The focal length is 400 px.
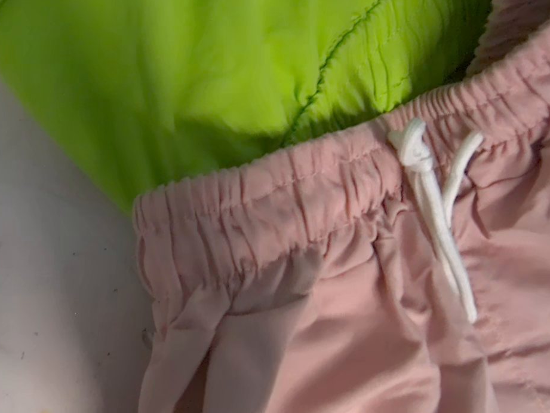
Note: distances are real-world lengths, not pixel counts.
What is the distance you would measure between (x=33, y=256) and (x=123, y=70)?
0.06 meters

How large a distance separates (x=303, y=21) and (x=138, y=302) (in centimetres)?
11.2

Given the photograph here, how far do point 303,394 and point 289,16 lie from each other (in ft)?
0.41

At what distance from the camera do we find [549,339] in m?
0.21

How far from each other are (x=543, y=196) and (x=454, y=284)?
4.6 cm

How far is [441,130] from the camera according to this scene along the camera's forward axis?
0.19 metres

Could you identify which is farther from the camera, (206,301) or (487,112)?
(487,112)

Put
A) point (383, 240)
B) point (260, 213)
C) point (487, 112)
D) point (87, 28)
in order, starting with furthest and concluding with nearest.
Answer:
1. point (487, 112)
2. point (383, 240)
3. point (260, 213)
4. point (87, 28)

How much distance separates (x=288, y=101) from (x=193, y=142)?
1.64 inches

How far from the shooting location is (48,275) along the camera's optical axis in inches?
4.68

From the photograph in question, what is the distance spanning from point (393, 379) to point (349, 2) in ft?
0.43

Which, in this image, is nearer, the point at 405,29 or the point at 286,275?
the point at 286,275

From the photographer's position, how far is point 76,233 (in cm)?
12.7

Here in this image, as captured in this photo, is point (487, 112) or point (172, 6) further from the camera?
point (487, 112)

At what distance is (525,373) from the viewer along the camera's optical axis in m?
0.20

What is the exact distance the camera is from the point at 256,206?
140mm

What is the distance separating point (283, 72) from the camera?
157 millimetres

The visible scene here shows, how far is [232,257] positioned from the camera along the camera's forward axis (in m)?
0.14

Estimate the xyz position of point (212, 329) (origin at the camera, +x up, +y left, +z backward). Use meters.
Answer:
(-0.038, 0.021, -0.129)

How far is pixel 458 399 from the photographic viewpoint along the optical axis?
0.17 m

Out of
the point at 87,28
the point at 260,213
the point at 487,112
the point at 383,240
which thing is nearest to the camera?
the point at 87,28

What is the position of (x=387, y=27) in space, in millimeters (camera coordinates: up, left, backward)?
(64, -39, -186)

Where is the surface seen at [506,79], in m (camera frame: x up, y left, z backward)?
(0.043, -0.082, -0.191)
